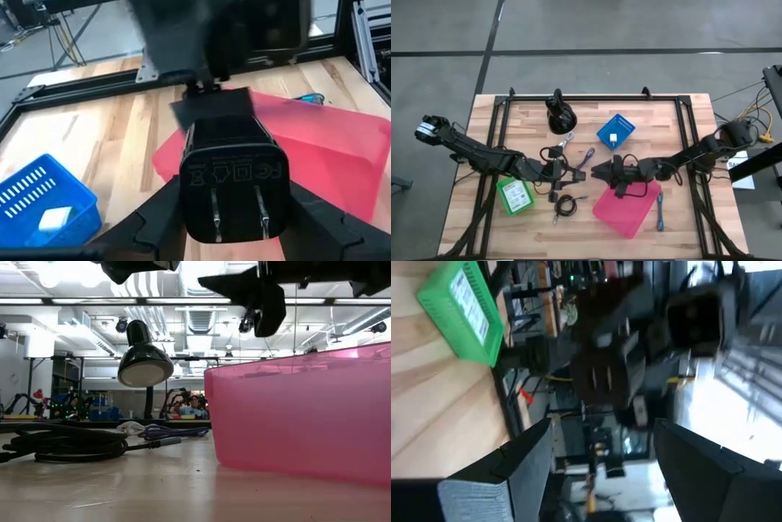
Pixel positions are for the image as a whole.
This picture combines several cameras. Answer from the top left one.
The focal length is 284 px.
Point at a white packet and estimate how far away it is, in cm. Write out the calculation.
Pixel: (54, 219)
Edges: (40, 221), (68, 217)
Span in pixels = sqrt((68 - 40)^2 + (221 - 217)^2) = 28 px
Physical span ≈ 3.7 cm
Distance from the camera = focal length * physical span / span in pixels = 284 * 3.7 / 28 = 37.5 cm
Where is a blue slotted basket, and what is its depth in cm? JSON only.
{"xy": [19, 197], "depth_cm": 41.1}
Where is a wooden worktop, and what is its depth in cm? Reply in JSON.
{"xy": [98, 137], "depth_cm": 52.8}
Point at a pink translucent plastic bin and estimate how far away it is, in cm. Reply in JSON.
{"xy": [334, 145], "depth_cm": 41.0}
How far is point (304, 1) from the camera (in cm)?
18.3
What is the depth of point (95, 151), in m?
0.499
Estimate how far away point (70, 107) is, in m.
0.622
